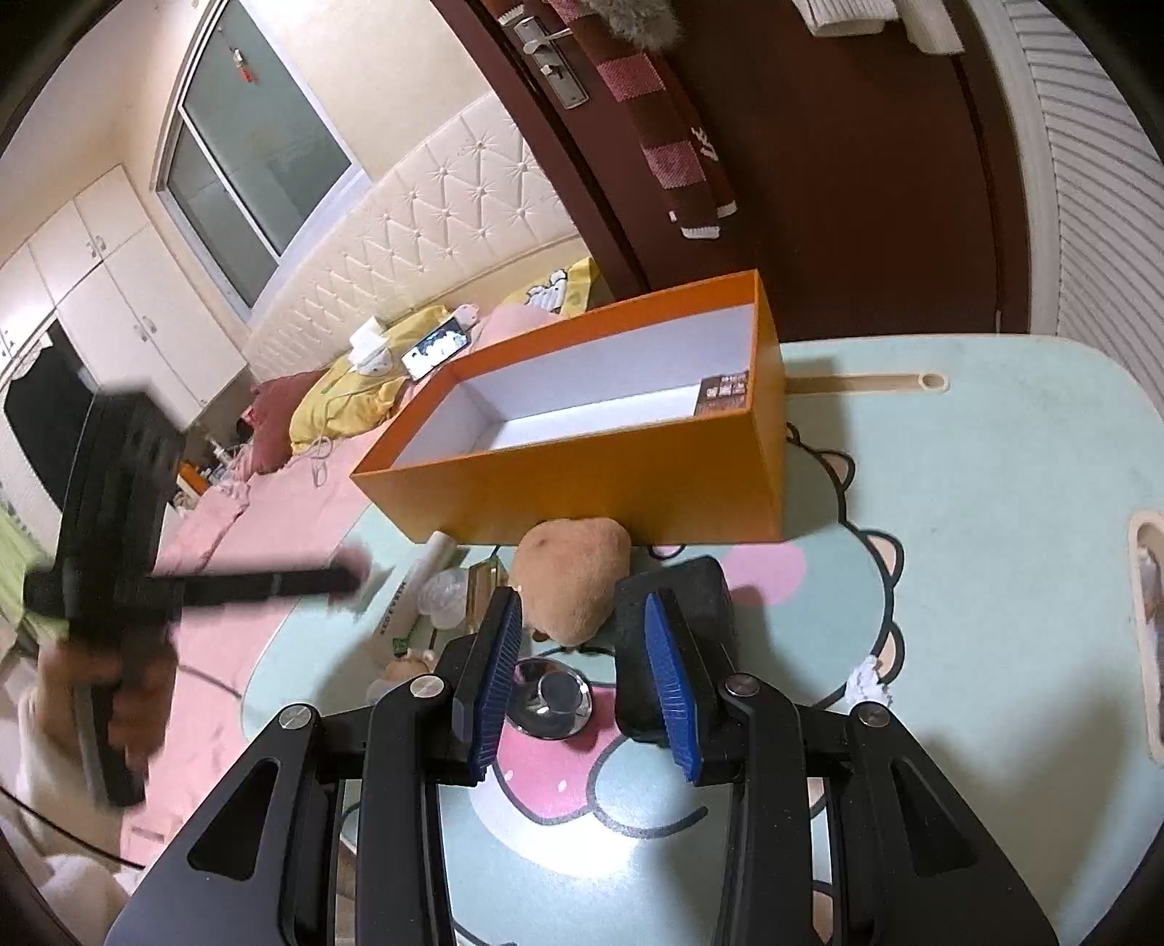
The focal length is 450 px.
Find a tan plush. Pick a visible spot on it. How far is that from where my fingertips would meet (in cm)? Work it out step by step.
Where the fingertips would meet: at (583, 616), depth ≈ 12.9 cm
Tan plush: at (567, 563), depth ≈ 17.4 cm
Ahead = object depth − fingertip depth = 17.4 − 12.9 = 4.5 cm
Right of the fingertips ≈ -0.6 cm
Down from the fingertips ≈ -0.9 cm
Distance = √(ahead² + right² + down²) = √(4.5² + (-0.6)² + (-0.9)²) = 4.6 cm
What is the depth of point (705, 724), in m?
0.07
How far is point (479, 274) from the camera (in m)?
0.87
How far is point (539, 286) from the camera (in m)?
0.79
